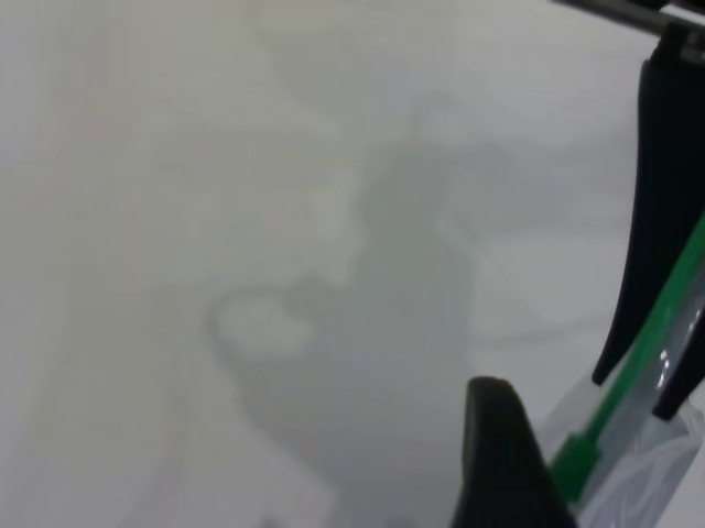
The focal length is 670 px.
From the lens, the spot at pixel x=414, y=246 is about thirty-eight centimetres away.
The Euclidean distance from the spot at pixel x=584, y=330 to the spot at pixel x=454, y=311 measures seven centimetres.
From the viewpoint of this photo, the spot at pixel x=584, y=330 is thirty-seven centimetres away.
